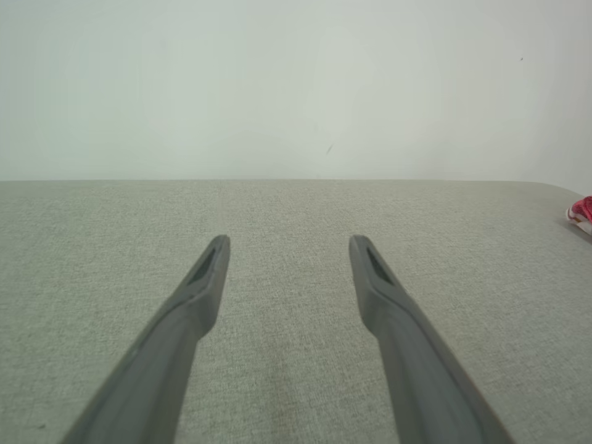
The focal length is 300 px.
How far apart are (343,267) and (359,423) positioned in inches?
4.16

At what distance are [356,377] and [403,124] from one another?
498 millimetres

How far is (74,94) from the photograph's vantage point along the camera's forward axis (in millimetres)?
360

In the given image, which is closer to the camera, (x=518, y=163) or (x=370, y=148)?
(x=370, y=148)

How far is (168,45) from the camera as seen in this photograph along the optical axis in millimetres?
368

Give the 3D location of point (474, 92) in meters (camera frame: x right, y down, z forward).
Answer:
(0.336, -0.244, 0.564)

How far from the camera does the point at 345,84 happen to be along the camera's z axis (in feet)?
1.560

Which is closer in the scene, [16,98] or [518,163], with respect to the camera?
[16,98]

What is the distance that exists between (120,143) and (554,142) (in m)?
0.912

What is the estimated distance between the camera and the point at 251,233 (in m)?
0.252

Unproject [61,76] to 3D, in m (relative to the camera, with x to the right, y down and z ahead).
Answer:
(-0.288, -0.179, 0.346)

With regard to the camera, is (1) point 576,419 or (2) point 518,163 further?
(2) point 518,163

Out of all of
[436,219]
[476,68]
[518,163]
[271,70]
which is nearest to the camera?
[436,219]

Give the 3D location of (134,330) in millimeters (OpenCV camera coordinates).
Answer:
(-87, 59, 161)

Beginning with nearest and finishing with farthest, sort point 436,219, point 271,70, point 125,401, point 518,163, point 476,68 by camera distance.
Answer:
point 125,401
point 436,219
point 271,70
point 476,68
point 518,163

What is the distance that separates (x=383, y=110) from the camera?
0.523m

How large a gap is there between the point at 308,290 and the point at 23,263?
0.191 metres

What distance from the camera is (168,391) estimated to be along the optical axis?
0.211 feet

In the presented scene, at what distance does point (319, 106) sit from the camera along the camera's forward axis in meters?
0.481

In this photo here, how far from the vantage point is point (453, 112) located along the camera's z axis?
0.572m

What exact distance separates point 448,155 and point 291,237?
20.04 inches

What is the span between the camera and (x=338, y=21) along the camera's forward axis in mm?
422

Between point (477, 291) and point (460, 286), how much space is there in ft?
0.039
